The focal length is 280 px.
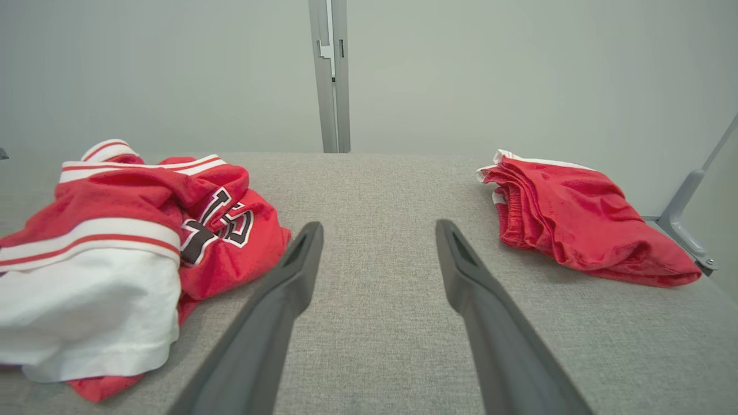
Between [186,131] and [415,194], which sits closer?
[415,194]

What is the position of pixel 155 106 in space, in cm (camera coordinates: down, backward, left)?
(-25.8, -71.0, 53.9)

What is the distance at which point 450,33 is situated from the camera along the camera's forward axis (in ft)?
1.985

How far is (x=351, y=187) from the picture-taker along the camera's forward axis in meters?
0.347

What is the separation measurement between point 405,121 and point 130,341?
67.7 cm

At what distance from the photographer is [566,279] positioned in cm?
23.7

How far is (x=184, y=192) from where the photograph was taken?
208 millimetres

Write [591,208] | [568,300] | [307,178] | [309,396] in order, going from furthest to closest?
[307,178]
[591,208]
[568,300]
[309,396]

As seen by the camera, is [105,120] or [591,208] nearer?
[591,208]

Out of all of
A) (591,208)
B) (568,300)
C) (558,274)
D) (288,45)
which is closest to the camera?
(568,300)

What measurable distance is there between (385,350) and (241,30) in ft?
2.310

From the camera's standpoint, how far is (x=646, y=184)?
2.510 feet

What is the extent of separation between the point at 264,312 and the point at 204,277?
0.513ft

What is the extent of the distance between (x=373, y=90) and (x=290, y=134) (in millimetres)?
244

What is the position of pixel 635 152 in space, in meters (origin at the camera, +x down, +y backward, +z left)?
(-0.144, -0.715, -0.707)

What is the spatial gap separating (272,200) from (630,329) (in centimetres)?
33.8

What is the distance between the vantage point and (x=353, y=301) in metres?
0.215

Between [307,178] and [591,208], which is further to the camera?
[307,178]

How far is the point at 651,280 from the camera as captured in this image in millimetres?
233

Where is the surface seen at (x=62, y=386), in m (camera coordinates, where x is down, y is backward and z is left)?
(0.112, -0.163, 0.190)

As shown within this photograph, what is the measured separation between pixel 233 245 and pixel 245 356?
177mm

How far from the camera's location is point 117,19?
601mm

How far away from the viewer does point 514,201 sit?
0.261 metres
